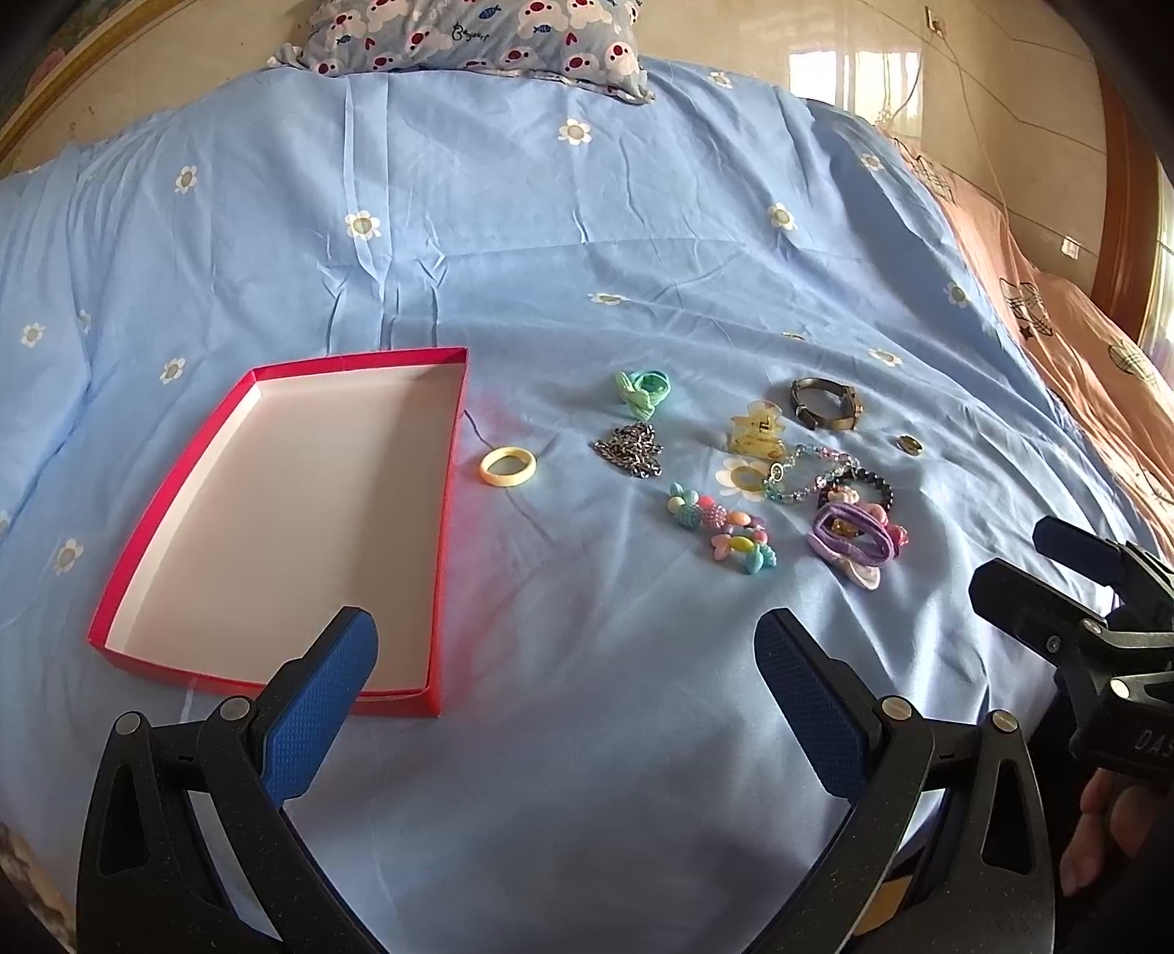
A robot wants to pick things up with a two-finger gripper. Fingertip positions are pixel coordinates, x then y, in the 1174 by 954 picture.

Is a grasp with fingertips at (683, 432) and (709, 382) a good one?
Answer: No

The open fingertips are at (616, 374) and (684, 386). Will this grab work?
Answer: No

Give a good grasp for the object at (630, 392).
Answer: [[608, 385], [682, 399]]

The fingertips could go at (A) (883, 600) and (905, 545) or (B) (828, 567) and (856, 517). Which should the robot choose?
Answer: B

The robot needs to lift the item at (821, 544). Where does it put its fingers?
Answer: [[787, 510], [914, 578]]

